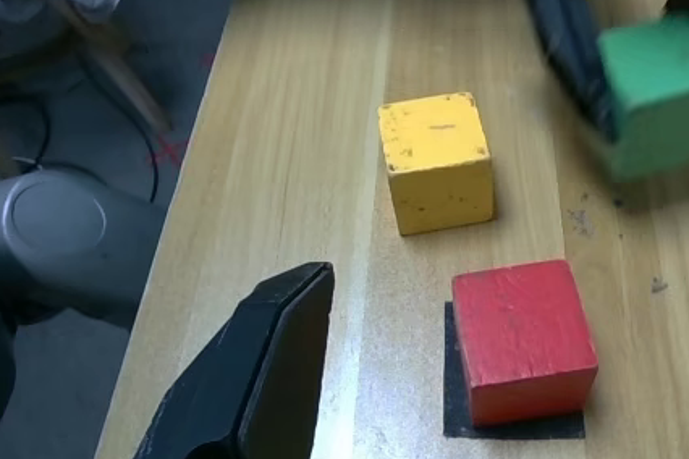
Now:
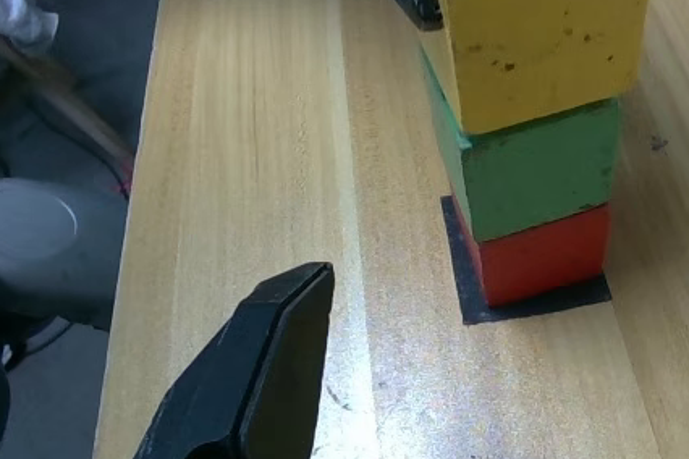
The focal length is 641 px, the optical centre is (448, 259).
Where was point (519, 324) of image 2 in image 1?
[495, 445]
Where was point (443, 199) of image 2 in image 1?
[447, 305]
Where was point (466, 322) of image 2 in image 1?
[446, 434]
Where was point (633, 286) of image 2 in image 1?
[607, 429]
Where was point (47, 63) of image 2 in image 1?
[105, 28]
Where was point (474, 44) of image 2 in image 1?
moved
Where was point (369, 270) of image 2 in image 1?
[366, 364]
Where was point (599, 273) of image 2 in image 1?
[578, 410]
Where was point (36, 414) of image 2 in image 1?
[35, 367]
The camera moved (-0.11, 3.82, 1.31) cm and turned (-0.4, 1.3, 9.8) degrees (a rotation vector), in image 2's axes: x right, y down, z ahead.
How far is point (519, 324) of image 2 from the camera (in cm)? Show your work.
Same point in image 1: (495, 445)
Lens distortion: small
Corrected for the turn = (495, 445) rotated by (0.4, -1.3, -9.8) degrees = (511, 430)
Shift in y = 430 - 324 = 106 px
Pixels from centre = 430 - 259 = 171 px
Depth = (focal length · move down - pixels from centre · move ahead) / shift = (641 · 3.82 - 171 · 1.31) / 106 = (2448.62 - 224.01) / 106 = 2224.61 / 106 = 21.0 cm
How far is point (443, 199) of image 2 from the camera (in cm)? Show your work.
Same point in image 1: (447, 305)
Lens distortion: small
Corrected for the turn = (447, 305) rotated by (0.4, -1.3, -9.8) degrees = (440, 301)
Shift in y = 301 - 199 = 102 px
Pixels from centre = 301 - 259 = 42 px
Depth = (focal length · move down - pixels from centre · move ahead) / shift = (641 · 3.82 - 42 · 1.31) / 102 = (2448.62 - 55.02) / 102 = 2393.6 / 102 = 23.5 cm
